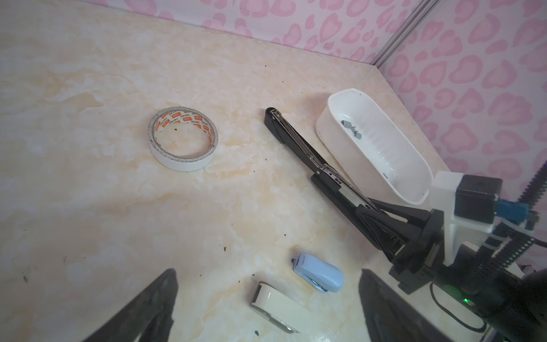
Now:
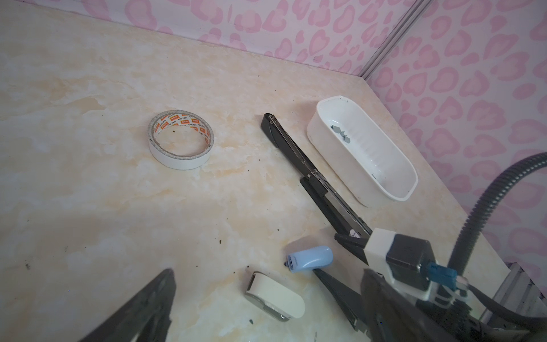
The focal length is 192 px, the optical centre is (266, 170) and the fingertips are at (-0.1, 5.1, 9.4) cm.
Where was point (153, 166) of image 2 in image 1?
[155, 167]
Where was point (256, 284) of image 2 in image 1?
[261, 296]
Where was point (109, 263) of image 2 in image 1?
[110, 274]
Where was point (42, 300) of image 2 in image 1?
[41, 315]
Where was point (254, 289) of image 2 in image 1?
[259, 301]
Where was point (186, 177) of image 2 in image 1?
[189, 179]
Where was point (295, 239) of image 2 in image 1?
[303, 244]
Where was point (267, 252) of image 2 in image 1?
[273, 259]
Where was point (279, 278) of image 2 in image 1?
[286, 286]
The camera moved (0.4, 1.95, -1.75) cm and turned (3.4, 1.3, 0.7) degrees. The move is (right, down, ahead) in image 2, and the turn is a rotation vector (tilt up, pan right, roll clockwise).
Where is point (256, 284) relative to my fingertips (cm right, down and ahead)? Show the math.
In image 1: (261, 296)
Lens distortion: small
Corrected for the turn = (261, 296) rotated by (-3.4, -1.3, -0.7) degrees = (258, 313)
Shift in y = 313 - 284 = 29 px
Pixels from centre = 313 - 170 = 143 px
Depth = (focal length * move down - pixels from centre * move ahead) / shift = (192 * 1.95 - 143 * (-1.75)) / 29 = (374.4 - (-250.25)) / 29 = 624.65 / 29 = 21.5 cm
Right of the camera ~ -1.1 cm
Down from the camera ~ 12.0 cm
Offset = (right, down, depth) - fingertips = (-1.1, 12.0, 21.5) - (-0.1, 5.1, 9.4) = (-1.0, 6.9, 12.1) cm
Is that point where the fingertips would close? no
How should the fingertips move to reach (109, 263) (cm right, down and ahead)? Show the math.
In image 1: (110, 274)
Lens distortion: small
Corrected for the turn = (110, 274) rotated by (-3.4, -1.3, -0.7) degrees = (98, 294)
Shift in y = 294 - 263 = 31 px
Pixels from centre = 294 - 170 = 124 px
Depth = (focal length * move down - pixels from centre * move ahead) / shift = (192 * 1.95 - 124 * (-1.75)) / 31 = (374.4 - (-217)) / 31 = 591.4 / 31 = 19.1 cm
Right of the camera ~ -15.6 cm
Down from the camera ~ 8.7 cm
Offset = (right, down, depth) - fingertips = (-15.6, 8.7, 19.1) - (-0.1, 5.1, 9.4) = (-15.5, 3.6, 9.7) cm
Is that point where the fingertips would close? no
